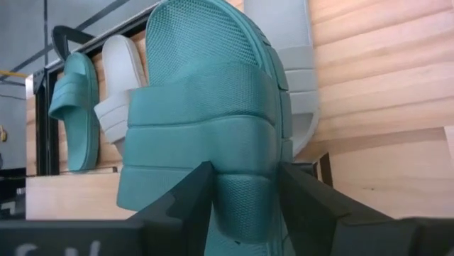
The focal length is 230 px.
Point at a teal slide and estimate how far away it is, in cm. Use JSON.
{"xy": [210, 114], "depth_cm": 10.4}
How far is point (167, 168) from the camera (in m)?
0.12
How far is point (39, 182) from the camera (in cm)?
31.6
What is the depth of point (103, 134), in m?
0.49
